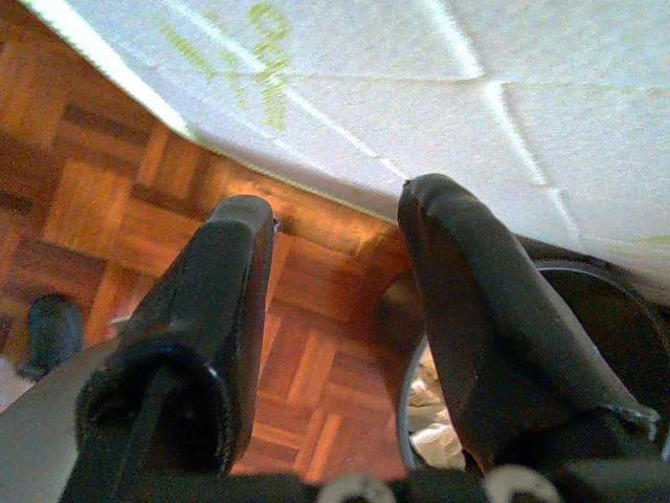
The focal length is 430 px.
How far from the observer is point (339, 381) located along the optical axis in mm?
714

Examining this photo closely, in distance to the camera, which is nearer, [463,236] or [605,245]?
[463,236]

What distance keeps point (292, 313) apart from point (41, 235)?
400 millimetres

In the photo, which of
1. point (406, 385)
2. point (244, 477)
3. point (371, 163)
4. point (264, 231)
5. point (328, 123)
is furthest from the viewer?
point (406, 385)

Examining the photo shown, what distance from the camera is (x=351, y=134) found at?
283mm

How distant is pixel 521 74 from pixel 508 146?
0.074 meters

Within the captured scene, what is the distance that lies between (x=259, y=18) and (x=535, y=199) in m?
0.230

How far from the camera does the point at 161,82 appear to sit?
0.345 m

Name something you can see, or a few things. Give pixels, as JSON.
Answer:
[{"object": "dark round bin", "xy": [586, 315]}]

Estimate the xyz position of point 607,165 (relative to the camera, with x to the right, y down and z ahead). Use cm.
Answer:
(12.9, -3.9, 19.9)

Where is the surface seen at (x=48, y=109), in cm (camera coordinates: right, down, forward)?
(-42.5, -20.4, 62.6)

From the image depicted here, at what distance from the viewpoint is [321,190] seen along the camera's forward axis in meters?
0.641

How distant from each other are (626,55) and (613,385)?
97mm

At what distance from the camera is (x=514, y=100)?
16.3cm

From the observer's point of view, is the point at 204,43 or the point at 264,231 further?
the point at 204,43

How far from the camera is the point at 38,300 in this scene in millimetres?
636

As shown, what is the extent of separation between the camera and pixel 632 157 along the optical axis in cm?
18.0

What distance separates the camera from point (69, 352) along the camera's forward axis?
62.6 centimetres
